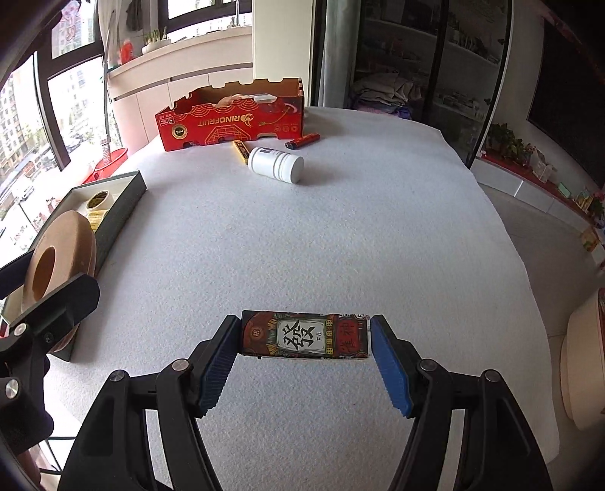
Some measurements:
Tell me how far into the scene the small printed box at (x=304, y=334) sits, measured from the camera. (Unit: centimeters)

~11.0 cm

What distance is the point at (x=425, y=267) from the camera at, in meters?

~0.222 m

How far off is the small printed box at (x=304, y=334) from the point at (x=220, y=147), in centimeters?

~39.5 cm

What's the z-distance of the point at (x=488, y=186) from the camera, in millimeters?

~1321 mm

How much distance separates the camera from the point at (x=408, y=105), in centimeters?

~90.0 cm

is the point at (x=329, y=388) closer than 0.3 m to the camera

yep

